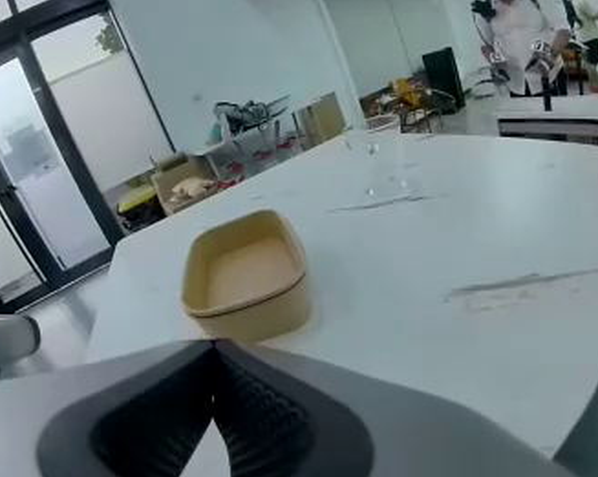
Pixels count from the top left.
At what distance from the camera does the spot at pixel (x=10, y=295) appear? 6.1 ft.
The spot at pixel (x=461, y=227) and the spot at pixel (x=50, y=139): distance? 9.9 ft.
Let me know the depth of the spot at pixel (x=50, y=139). 5.9 ft.
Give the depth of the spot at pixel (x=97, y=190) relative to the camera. 7.2 ft.
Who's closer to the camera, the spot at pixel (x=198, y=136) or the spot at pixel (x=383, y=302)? The spot at pixel (x=383, y=302).
